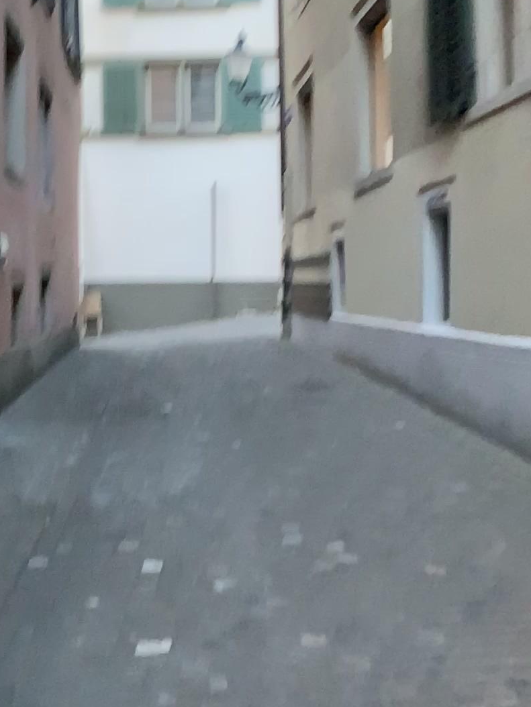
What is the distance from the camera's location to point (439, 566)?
4.53 metres

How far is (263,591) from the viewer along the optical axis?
4263mm

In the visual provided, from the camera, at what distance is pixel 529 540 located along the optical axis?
4872 mm

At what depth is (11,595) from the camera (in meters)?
4.24

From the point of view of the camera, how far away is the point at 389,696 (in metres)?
3.34

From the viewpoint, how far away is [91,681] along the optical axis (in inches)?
136

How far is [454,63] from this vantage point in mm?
3252
